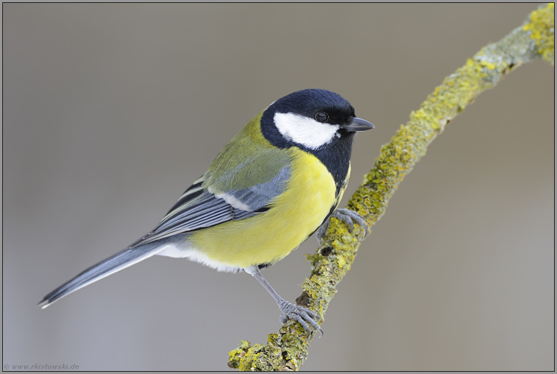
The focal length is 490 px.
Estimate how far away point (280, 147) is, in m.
0.17
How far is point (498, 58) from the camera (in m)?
0.17
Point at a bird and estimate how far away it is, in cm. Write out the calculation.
Position in the image: (257, 198)
Edges: (43, 307), (366, 120)
Apparent span = √((366 − 43)² + (307 − 120)²) = 373 px
Actual span ≈ 13.0 cm
Distance = focal length × actual span / apparent span = 490 × 13.0 / 373 = 17.1 cm
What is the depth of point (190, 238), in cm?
17.9
